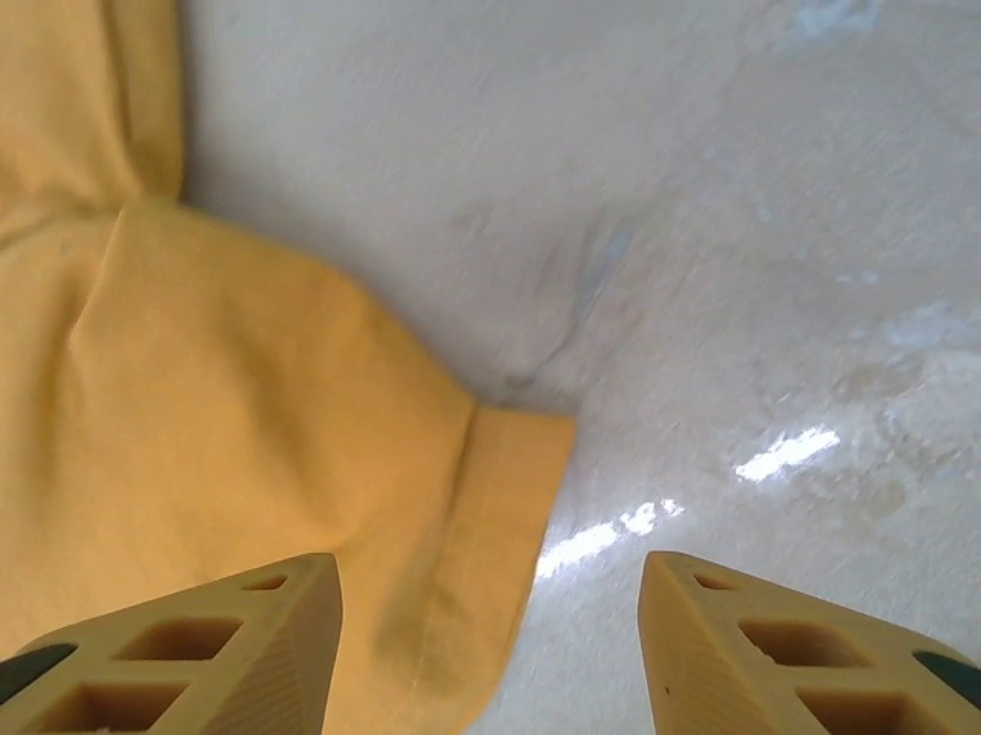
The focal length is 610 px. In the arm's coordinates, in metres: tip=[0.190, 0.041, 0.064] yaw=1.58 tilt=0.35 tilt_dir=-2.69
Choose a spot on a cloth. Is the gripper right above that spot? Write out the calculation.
Cloth: pixel (219, 412)
Where the gripper would land: (526, 470)
Gap right in the image ≈ -0.073 m
Gap up in the image ≈ 0.014 m
Image right, in the arm's axes = (cos(yaw), sin(yaw)) = (cos(1.58), sin(1.58)) = (-0.009, 1.000)
Image up, in the arm's axes = (-sin(yaw), cos(yaw)) = (-1.000, -0.009)
Move = gap right * image right + gap up * image up = -0.073 * (-0.009, 1.000) + 0.014 * (-1.000, -0.009) = (-0.013, -0.073) m
Target = tip + move = (0.190, 0.041) + (-0.013, -0.073) = (0.177, -0.032) m
Distance to move = sqrt((-0.013)^2 + (-0.073)^2) = 0.074 m
Lined up (within 0.02 m)? 0.074 >= 0.02, so no
